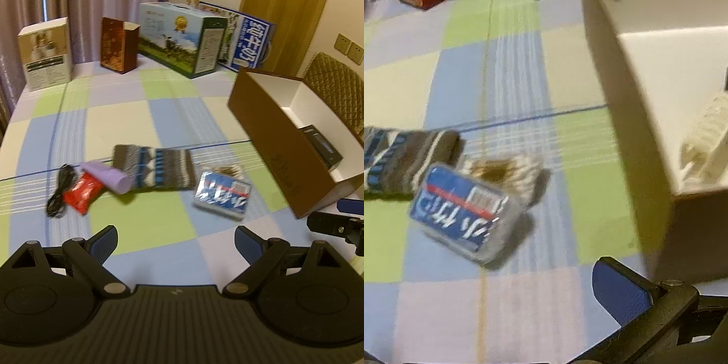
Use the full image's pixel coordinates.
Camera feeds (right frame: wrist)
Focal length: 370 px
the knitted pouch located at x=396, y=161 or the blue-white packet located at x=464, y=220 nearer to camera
Comparing the knitted pouch located at x=396, y=161 and the blue-white packet located at x=464, y=220, the smaller distance from the camera belongs to the blue-white packet.
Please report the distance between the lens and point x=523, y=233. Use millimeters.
The estimated depth of point x=523, y=233 from the camera is 308 mm.
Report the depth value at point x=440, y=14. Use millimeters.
Point x=440, y=14 sits 574 mm from the camera.
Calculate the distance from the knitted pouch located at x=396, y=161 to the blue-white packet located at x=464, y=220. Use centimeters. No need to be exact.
A straight line from the knitted pouch located at x=396, y=161 to the blue-white packet located at x=464, y=220 would be 11 cm long.
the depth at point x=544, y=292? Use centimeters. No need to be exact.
The range from the camera to point x=544, y=292 is 27 cm.
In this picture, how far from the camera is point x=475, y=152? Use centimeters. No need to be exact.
From where the picture was taken, point x=475, y=152 is about 37 cm away.
